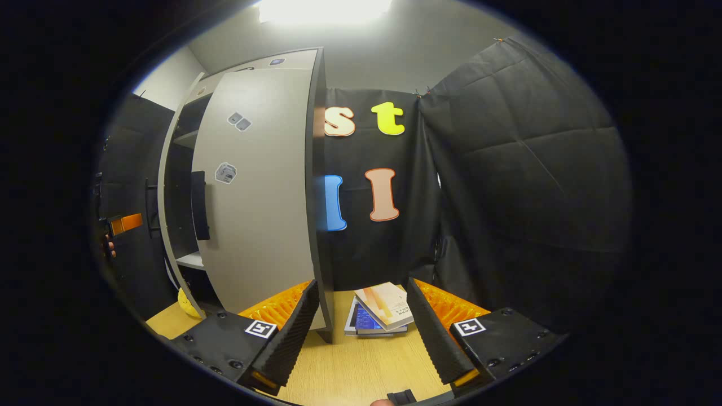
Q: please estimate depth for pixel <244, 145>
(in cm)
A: 30.7 centimetres.
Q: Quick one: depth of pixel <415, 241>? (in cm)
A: 100.9 centimetres.
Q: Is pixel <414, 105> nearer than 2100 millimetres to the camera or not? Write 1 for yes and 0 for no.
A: 1
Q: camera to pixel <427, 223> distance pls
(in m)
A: 1.000 metres.
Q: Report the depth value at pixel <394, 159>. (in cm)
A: 101.8 centimetres.
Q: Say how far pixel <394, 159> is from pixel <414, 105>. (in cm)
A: 54.5 centimetres.
